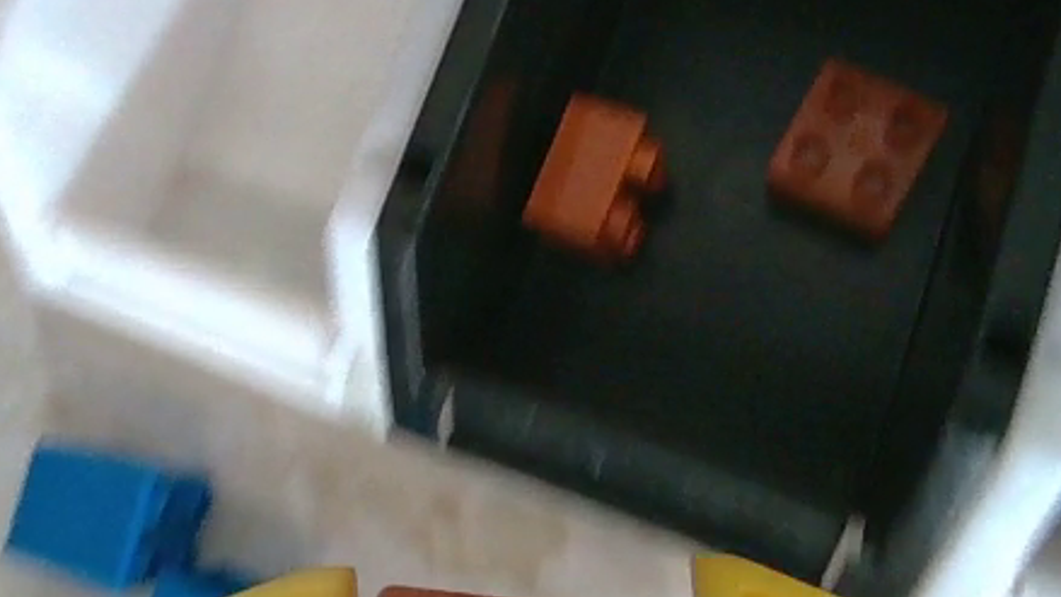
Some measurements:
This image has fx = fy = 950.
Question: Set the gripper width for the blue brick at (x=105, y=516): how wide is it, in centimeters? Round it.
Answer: Somewhere near 3 cm.

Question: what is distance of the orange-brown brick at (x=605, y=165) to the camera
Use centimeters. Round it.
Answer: 23 cm or so.

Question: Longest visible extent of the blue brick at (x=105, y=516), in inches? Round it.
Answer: around 2 in

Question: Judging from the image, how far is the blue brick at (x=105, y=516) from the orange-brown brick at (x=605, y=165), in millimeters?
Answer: 159 mm or so.

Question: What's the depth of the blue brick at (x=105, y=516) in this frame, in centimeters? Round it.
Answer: 25 cm or so.

